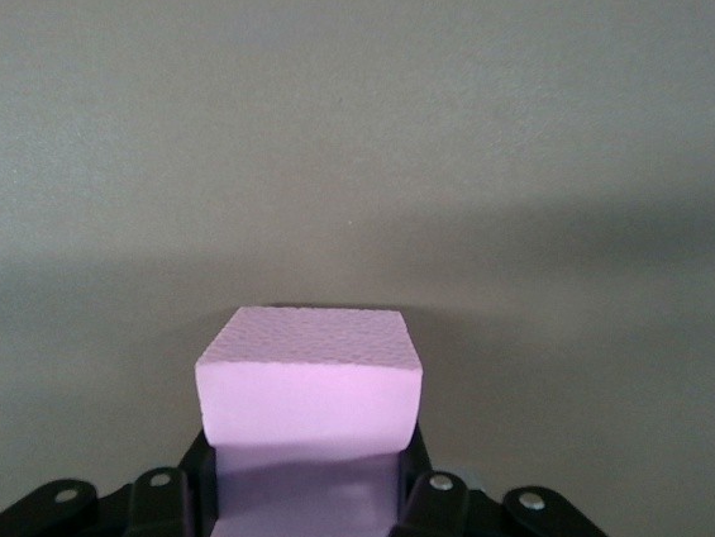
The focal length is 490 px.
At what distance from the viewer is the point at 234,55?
180 mm

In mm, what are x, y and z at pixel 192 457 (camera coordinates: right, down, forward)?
(-43, 50, 127)

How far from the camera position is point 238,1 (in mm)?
177

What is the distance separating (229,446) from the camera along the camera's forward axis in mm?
126

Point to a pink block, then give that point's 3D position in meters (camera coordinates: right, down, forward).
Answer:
(308, 370), at (-0.012, 0.025, 0.121)

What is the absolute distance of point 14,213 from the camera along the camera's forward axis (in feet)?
0.595

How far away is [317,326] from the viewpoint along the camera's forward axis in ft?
0.521

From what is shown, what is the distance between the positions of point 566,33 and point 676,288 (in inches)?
4.48

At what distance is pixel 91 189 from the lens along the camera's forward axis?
183 mm

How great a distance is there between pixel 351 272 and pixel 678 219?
0.449ft

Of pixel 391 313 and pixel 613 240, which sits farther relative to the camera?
pixel 613 240

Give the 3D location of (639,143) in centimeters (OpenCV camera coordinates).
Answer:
(11.3, -5.0, 19.8)

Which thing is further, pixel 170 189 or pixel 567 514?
pixel 170 189

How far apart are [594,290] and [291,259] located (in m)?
0.125

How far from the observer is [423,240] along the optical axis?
196mm

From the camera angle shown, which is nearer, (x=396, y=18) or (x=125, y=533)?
(x=125, y=533)

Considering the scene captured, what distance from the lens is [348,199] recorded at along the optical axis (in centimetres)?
19.1

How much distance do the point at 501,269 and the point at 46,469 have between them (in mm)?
204
